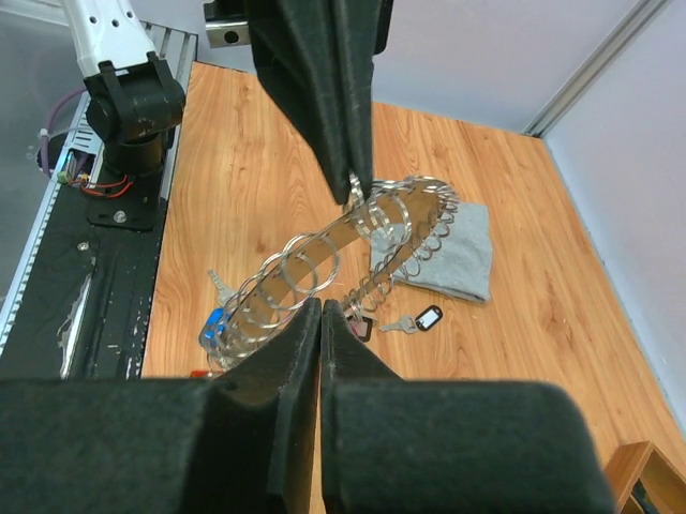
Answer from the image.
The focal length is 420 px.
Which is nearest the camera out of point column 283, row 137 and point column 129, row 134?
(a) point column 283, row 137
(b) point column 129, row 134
(b) point column 129, row 134
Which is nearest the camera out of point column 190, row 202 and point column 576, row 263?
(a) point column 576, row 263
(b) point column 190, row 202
(b) point column 190, row 202
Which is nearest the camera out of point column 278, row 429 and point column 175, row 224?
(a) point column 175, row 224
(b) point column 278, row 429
(b) point column 278, row 429
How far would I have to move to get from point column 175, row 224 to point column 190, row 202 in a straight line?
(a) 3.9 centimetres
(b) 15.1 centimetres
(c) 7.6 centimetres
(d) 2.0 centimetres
(a) 3.9 centimetres
